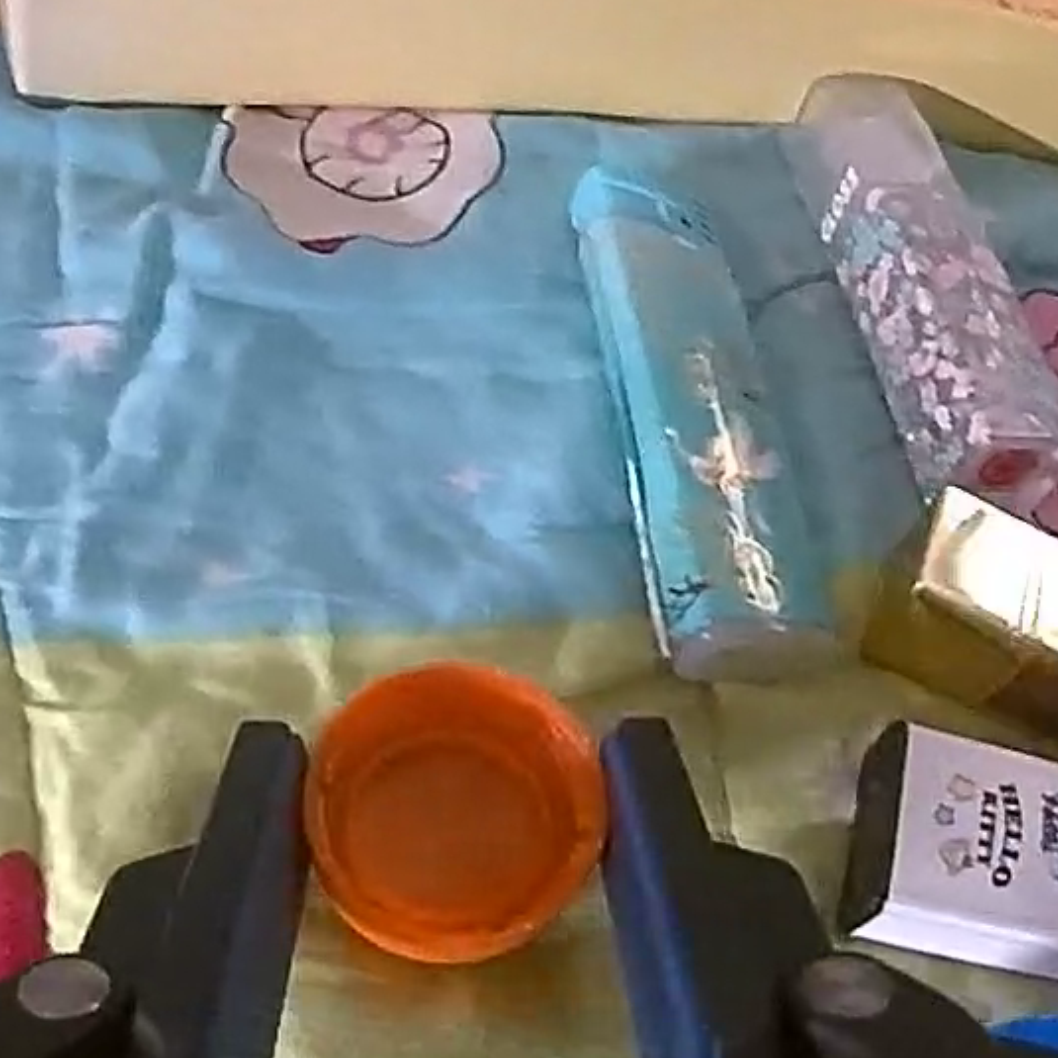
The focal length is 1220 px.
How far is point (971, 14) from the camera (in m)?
0.198
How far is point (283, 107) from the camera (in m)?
0.198
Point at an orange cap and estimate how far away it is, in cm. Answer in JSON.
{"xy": [455, 795], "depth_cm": 11.8}
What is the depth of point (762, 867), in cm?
9.5
